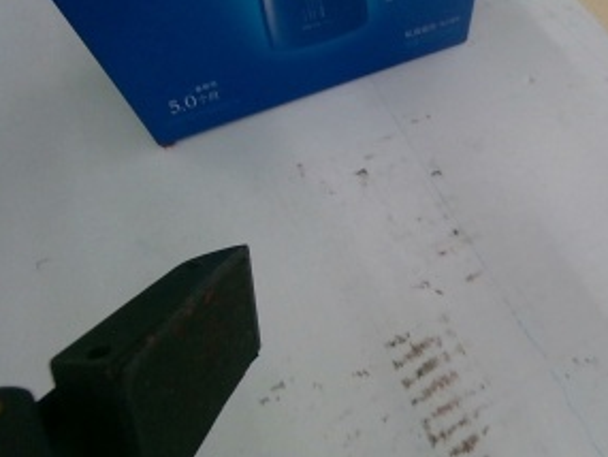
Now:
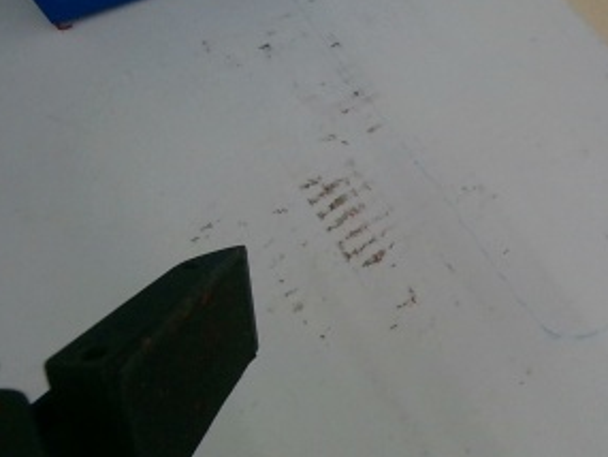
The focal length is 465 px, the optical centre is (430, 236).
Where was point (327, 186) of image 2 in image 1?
[416, 346]
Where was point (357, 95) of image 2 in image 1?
[456, 233]
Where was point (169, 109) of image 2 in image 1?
[255, 240]
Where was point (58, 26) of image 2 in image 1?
[162, 144]
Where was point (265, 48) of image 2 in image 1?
[361, 173]
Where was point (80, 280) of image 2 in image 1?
hidden
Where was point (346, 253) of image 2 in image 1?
[432, 435]
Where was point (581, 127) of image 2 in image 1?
out of view
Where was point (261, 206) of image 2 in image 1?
[340, 364]
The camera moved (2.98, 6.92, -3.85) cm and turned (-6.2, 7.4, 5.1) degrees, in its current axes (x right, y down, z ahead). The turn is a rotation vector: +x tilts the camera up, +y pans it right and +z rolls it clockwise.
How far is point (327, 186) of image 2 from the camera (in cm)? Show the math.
Match in image 1: (416, 346)
Lens distortion: small
With the camera's turn undone = (416, 346) rotated by (6.2, -7.4, -5.1) degrees = (364, 298)
Parallax in y = 298 - 186 = 112 px
Pixels from centre = 298 - 236 = 62 px
Depth = (focal length * move down - pixels from centre * move ahead) / parallax = (465 * 6.92 - 62 * (-3.85)) / 112 = (3217.8 - (-238.7)) / 112 = 3456.5 / 112 = 30.9 cm
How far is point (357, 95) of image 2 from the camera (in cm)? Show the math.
Match in image 1: (456, 233)
Lens distortion: small
With the camera's turn undone = (456, 233) rotated by (6.2, -7.4, -5.1) degrees = (393, 183)
Parallax in y = 183 - 95 = 88 px
Pixels from centre = 183 - 236 = -53 px
Depth = (focal length * move down - pixels from centre * move ahead) / parallax = (465 * 6.92 - (-53) * (-3.85)) / 88 = (3217.8 - 204.05) / 88 = 3013.75 / 88 = 34.2 cm
